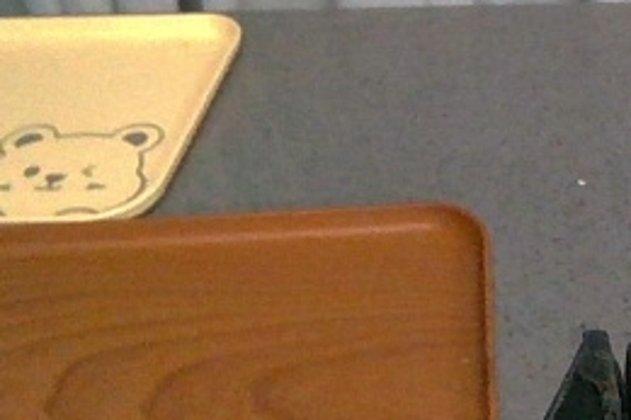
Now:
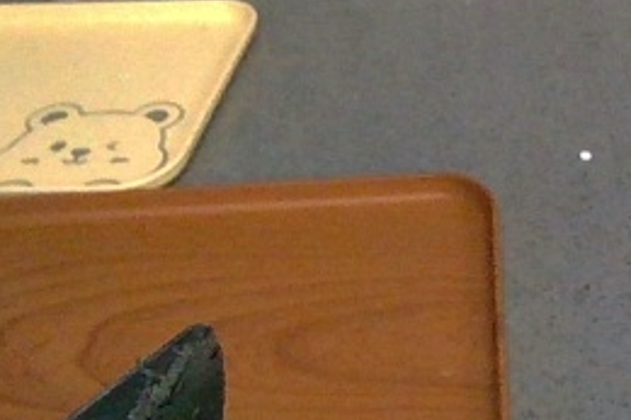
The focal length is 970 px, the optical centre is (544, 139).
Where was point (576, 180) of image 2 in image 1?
[571, 209]
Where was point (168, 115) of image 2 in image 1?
[147, 137]
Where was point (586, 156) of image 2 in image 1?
[581, 183]
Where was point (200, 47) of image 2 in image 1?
[181, 64]
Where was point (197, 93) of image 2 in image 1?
[178, 114]
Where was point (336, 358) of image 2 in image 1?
[317, 405]
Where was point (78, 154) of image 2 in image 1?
[52, 180]
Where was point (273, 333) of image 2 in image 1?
[251, 377]
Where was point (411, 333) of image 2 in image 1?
[397, 378]
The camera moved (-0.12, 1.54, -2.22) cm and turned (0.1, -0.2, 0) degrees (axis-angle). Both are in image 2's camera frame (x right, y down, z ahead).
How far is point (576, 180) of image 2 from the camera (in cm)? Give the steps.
Match in image 1: (571, 209)
Lens distortion: small
Corrected for the turn = (571, 209) rotated by (-0.1, 0.2, 0) degrees = (574, 211)
Shift in y = 211 − 180 = 31 px
Pixels from centre = 211 − 139 = 72 px
Depth = (focal length × move down − pixels from centre × move ahead) / shift = (970 × 1.54 − 72 × (-2.22)) / 31 = (1493.8 − (-159.84)) / 31 = 1653.64 / 31 = 53.3 cm
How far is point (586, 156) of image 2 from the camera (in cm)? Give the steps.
Match in image 1: (581, 183)
Lens distortion: small
Corrected for the turn = (581, 183) rotated by (-0.1, 0.2, 0) degrees = (584, 185)
Shift in y = 185 − 156 = 29 px
Pixels from centre = 185 − 139 = 46 px
Depth = (focal length × move down − pixels from centre × move ahead) / shift = (970 × 1.54 − 46 × (-2.22)) / 29 = (1493.8 − (-102.12)) / 29 = 1595.92 / 29 = 55.0 cm
